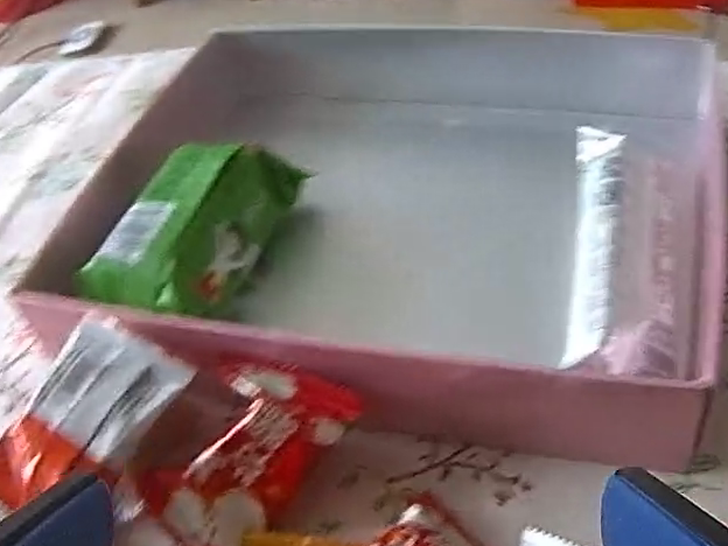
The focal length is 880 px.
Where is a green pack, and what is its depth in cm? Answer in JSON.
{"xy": [184, 249], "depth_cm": 31.1}
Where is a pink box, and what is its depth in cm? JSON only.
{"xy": [418, 274], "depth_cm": 34.3}
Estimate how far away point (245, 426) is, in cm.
26.0
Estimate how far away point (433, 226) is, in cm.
36.1
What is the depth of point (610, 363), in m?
0.259
